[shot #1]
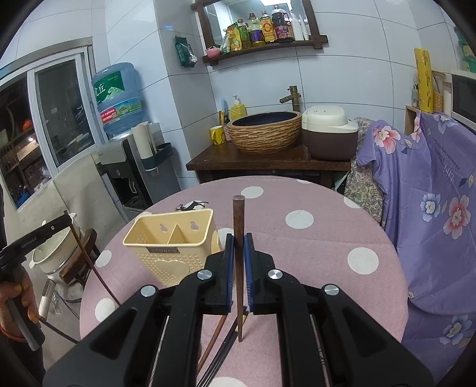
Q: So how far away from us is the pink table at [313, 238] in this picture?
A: 14.5 inches
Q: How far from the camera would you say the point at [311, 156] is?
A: 27.7 inches
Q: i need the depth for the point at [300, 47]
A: 29.9 inches
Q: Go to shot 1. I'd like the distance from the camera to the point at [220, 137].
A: 43.4 inches
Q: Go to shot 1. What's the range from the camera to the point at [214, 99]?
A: 44.6 inches
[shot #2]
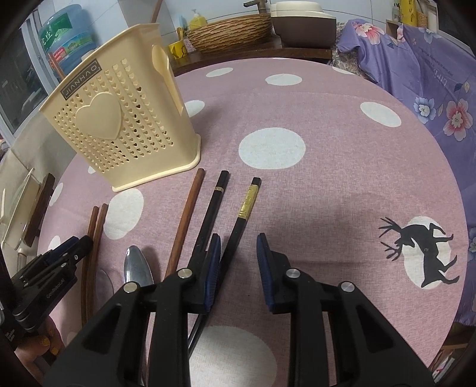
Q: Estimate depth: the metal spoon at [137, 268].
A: 4.7 inches
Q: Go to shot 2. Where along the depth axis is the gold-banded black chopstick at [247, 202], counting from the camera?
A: 5.9 inches
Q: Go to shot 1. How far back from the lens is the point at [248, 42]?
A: 30.9 inches
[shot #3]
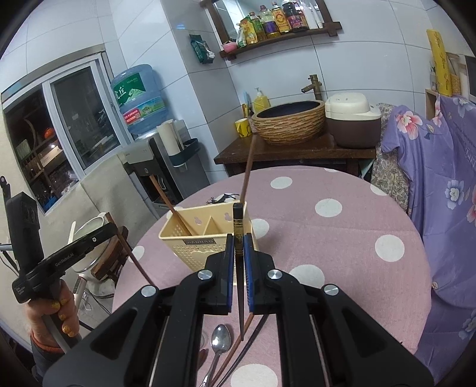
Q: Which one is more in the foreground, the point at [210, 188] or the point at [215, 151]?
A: the point at [210, 188]
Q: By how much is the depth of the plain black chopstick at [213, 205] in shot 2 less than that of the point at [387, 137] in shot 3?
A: 13.2 inches
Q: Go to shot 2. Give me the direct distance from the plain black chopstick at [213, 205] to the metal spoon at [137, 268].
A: 3.3 inches
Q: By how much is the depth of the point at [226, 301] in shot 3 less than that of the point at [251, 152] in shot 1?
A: 30.2 inches
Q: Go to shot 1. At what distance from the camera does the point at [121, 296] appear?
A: 12.0 inches
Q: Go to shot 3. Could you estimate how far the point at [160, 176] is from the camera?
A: 36.3 inches
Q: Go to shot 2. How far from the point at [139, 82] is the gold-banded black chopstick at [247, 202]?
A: 5.2 inches
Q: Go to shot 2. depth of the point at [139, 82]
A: 4.2 inches
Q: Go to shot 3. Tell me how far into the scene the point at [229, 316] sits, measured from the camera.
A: 10.7 inches
